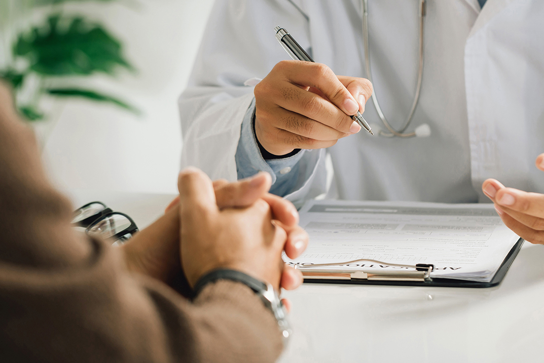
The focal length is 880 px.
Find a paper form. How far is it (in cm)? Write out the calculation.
Location: (408, 235)
Endpoints: (301, 224), (514, 242)
Apparent size = sqrt((514 - 301)**2 + (242 - 224)**2) = 214 px
Actual size ~ 18.8 cm
Distance = focal length * actual size / apparent size = 880 * 18.8 / 214 = 77.3 cm
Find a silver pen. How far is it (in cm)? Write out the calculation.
Location: (305, 57)
Endpoints: (275, 27), (374, 134)
Apparent size = sqrt((374 - 275)**2 + (134 - 27)**2) = 146 px
Actual size ~ 13.8 cm
Distance = focal length * actual size / apparent size = 880 * 13.8 / 146 = 83.2 cm
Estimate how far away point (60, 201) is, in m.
0.474
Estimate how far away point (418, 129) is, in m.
0.987
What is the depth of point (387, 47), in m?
0.995
